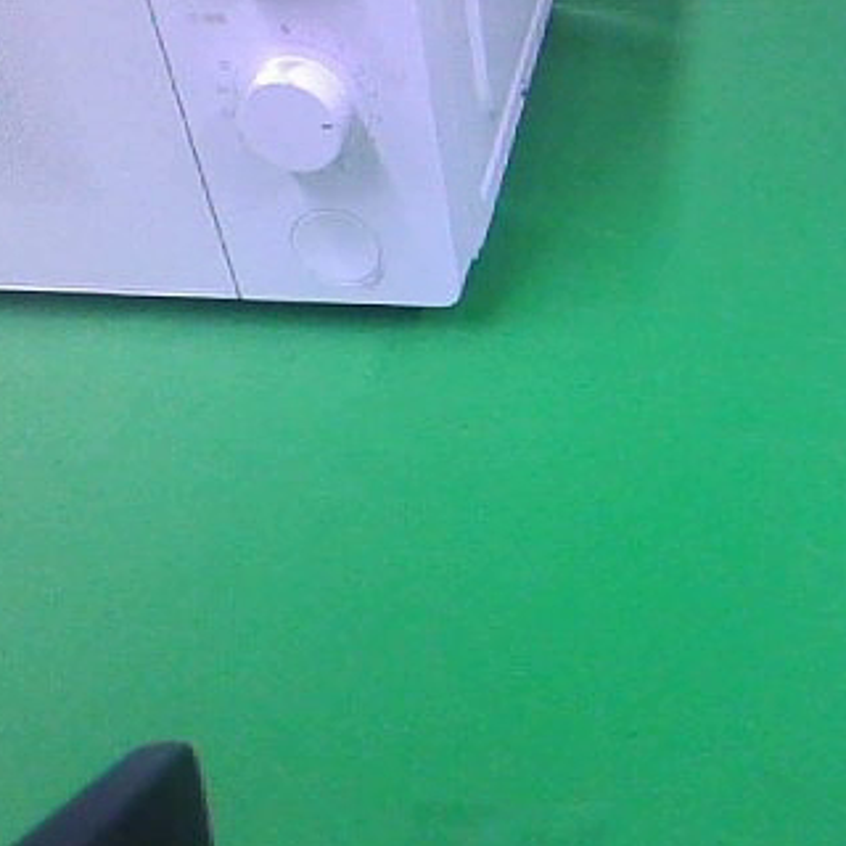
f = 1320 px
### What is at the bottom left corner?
A dark gripper finger.

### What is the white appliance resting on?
The white appliance is on a green surface.

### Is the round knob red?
No, it's white.

### How much is the width of the object near (339, 247) (millimeters)? Use a full sentence.
The estimated width of the object near (339, 247) is 34 millimeters.

